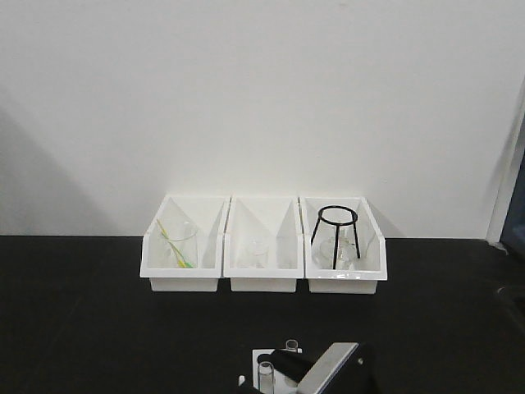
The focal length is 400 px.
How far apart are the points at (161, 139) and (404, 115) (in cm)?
53.7
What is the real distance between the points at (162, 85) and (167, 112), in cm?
5.8
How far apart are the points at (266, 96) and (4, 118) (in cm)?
57.4
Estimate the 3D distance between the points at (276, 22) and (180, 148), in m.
0.335
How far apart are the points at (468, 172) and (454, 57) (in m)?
0.264
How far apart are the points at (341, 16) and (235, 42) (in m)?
0.215
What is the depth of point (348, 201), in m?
0.941
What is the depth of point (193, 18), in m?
0.802
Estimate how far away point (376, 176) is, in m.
0.932
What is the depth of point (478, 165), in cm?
91.7
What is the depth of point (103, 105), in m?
0.878
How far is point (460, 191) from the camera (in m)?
0.947
